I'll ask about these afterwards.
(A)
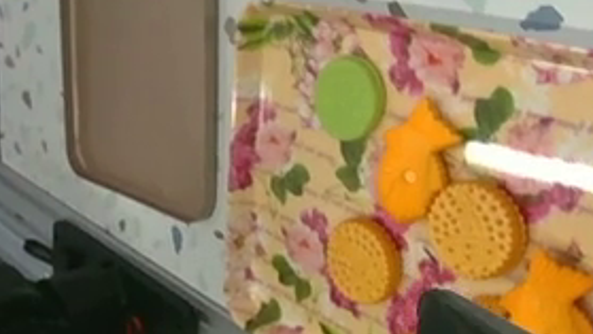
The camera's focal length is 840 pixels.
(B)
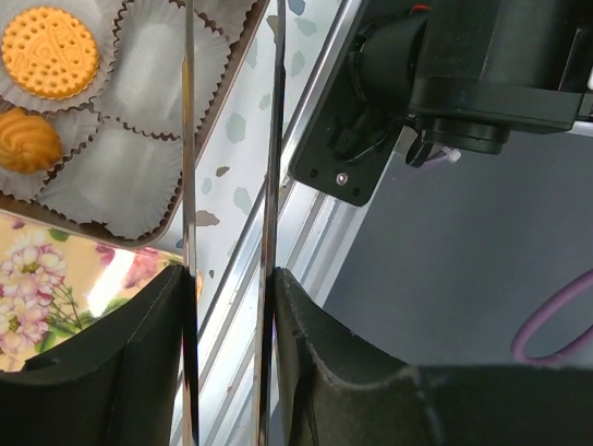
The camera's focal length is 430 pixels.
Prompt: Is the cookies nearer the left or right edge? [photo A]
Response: right

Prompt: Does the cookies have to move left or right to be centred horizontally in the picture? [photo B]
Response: right

